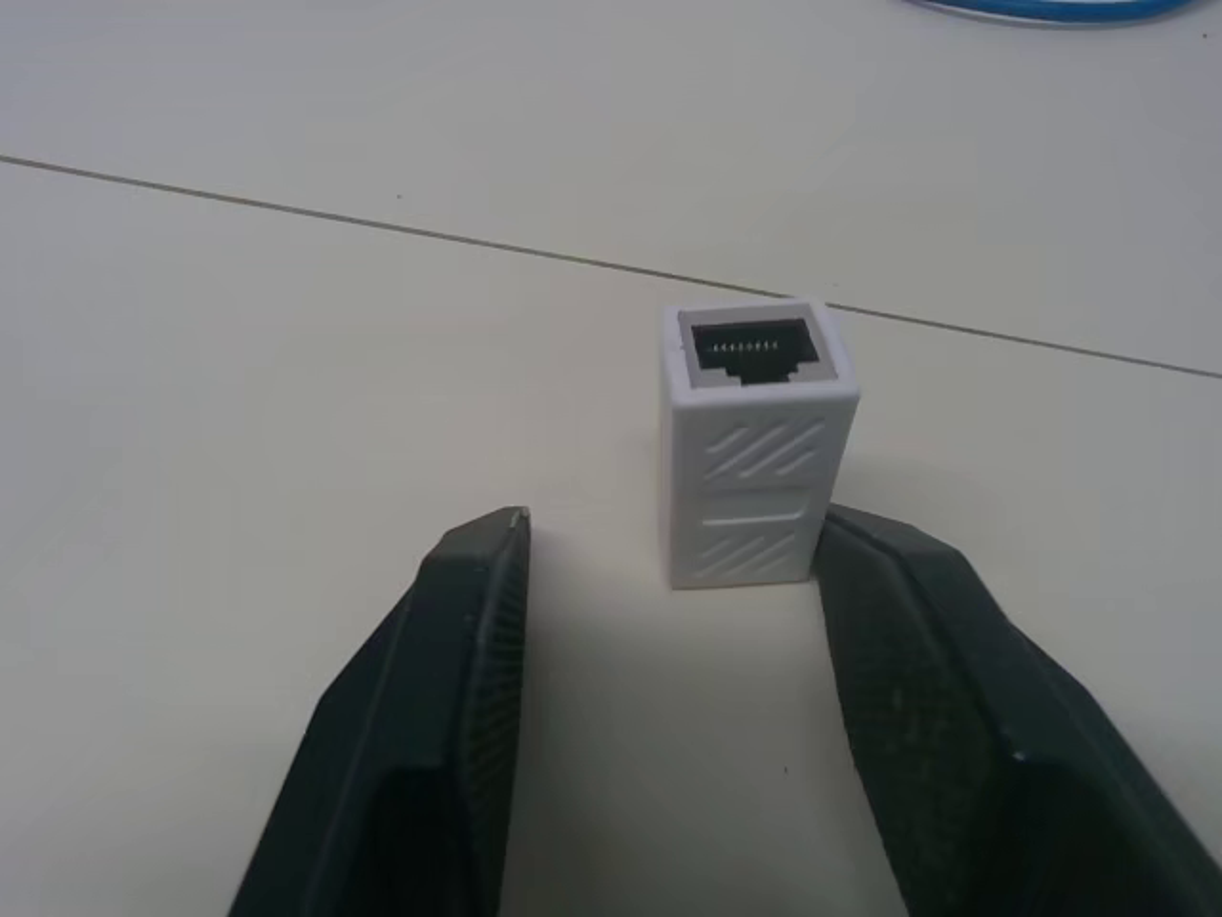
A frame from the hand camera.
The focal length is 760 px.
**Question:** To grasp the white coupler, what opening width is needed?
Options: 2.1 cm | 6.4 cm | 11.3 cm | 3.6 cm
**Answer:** 2.1 cm

